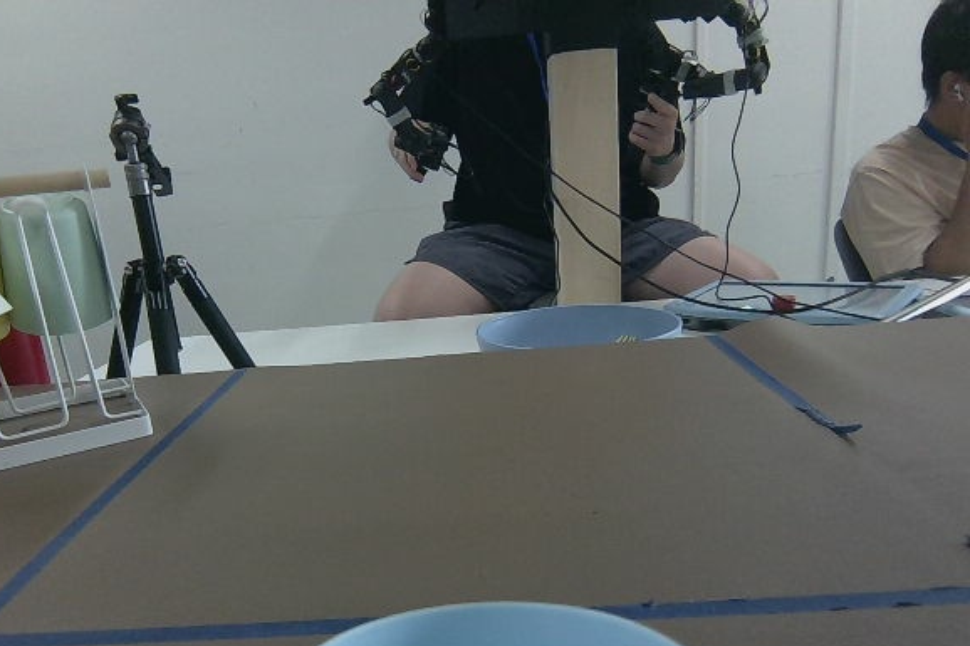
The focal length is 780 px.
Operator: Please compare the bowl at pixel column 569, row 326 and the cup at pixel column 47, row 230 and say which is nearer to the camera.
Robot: The cup.
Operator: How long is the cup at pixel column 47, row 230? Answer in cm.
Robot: About 9 cm.
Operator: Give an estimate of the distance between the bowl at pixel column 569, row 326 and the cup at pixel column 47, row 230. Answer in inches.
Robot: About 20 in.
